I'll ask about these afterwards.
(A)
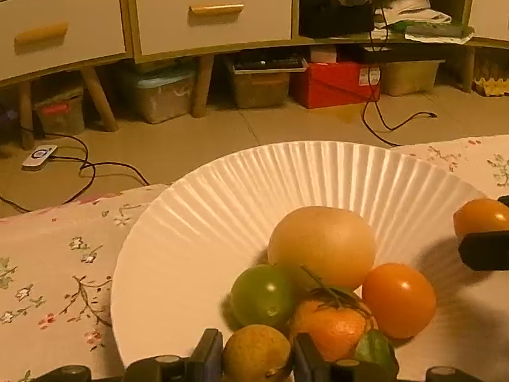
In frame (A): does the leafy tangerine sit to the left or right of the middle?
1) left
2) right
2)
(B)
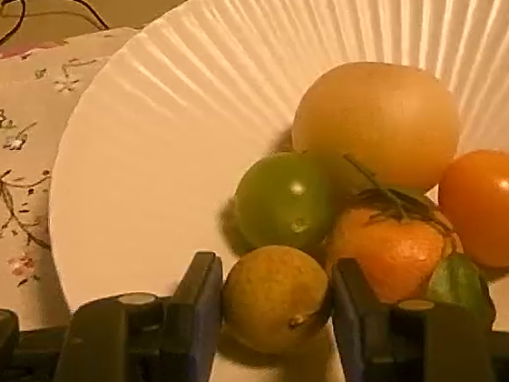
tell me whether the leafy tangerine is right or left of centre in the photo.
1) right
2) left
1)
